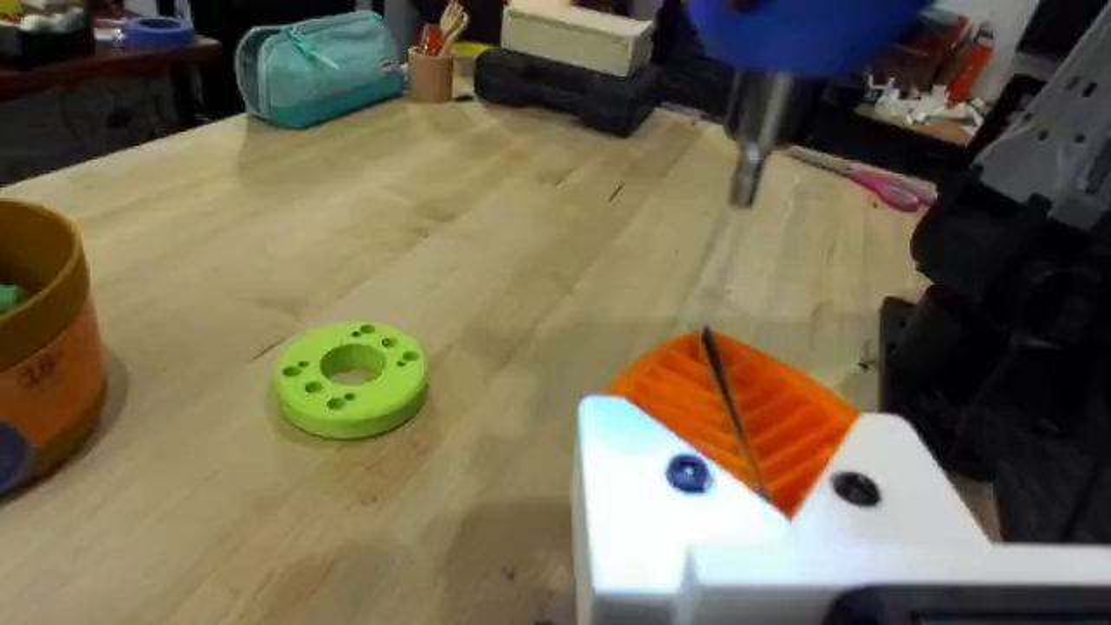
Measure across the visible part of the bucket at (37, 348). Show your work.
Actual size: about 12.5 cm
Edges: (54, 212), (54, 469)
Size in the image = 469 - 212 = 257 px
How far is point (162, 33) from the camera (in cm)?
123.1
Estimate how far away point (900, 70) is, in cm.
154.9
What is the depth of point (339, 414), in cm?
33.7
